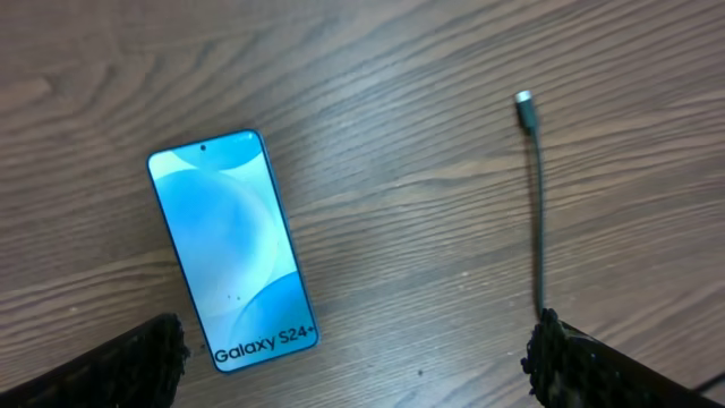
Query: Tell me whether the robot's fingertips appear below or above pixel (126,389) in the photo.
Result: above
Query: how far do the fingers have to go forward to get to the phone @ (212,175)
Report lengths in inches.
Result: 5.9 inches
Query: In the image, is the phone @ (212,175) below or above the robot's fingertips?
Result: above
